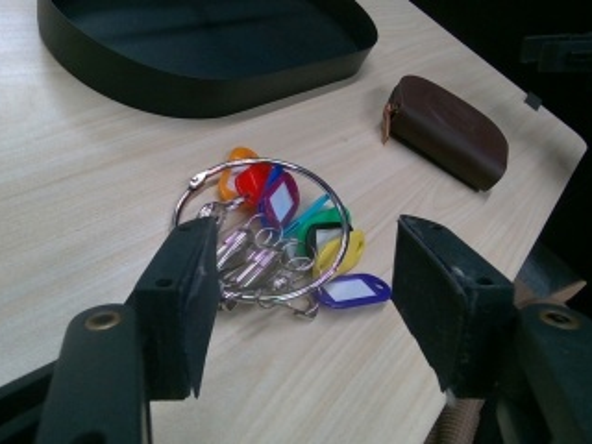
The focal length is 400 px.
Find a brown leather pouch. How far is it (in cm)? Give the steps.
Location: (433, 121)
Edge pixels: (389, 102), (506, 162)
Size in the image = sqrt((506 - 389)^2 + (162 - 102)^2) = 131 px
Actual size ≈ 10.3 cm
Depth = focal length * actual size / size in the image = 400 * 10.3 / 131 = 31.5 cm
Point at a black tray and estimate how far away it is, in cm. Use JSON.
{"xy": [182, 58], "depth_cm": 27.6}
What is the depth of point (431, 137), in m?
0.305
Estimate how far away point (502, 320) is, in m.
0.071
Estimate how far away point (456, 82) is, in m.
0.456
